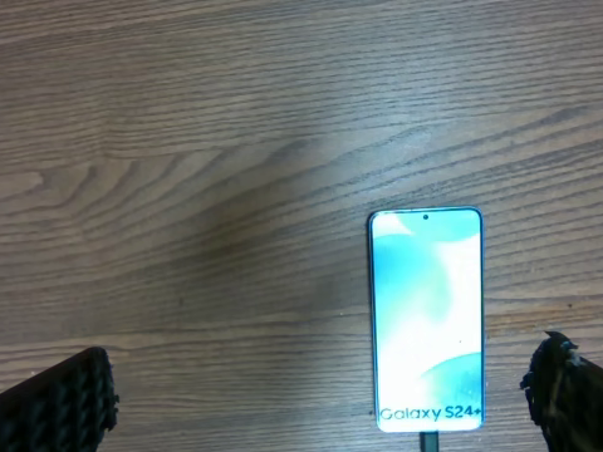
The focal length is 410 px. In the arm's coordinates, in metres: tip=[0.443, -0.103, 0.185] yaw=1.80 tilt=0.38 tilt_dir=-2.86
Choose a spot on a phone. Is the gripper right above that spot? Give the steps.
Phone: pixel (426, 240)
Going straight down, the gripper lands at: (315, 253)
Offset right in the picture ~ 0.074 m
Offset up in the picture ~ 0.012 m
Picture right, in the arm's axes = (cos(yaw), sin(yaw)) = (cos(1.80), sin(1.80)) = (-0.227, 0.974)
Picture up, in the arm's axes = (-sin(yaw), cos(yaw)) = (-0.974, -0.227)
Move = offset right * picture right + offset up * picture up = 0.074 * (-0.227, 0.974) + 0.012 * (-0.974, -0.227) = (-0.028, 0.069) m
Target = tip + move = (0.443, -0.103) + (-0.028, 0.069) = (0.415, -0.034) m
Length of the move = sqrt((-0.028)**2 + 0.069**2) = 0.074 m
Lined up (within 0.02 m)? 0.074 >= 0.02, so no
